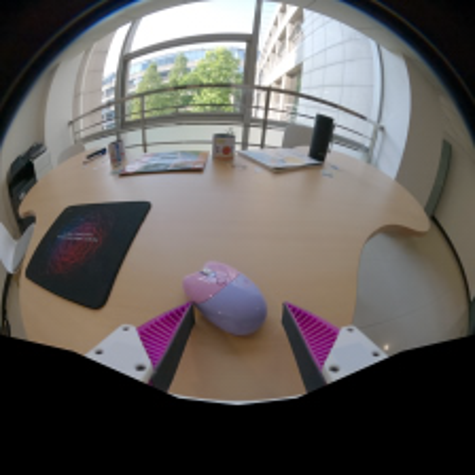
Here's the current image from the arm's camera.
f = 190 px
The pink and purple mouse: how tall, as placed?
about 0.038 m
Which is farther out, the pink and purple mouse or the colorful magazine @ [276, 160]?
the colorful magazine
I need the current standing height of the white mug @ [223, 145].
about 0.085 m
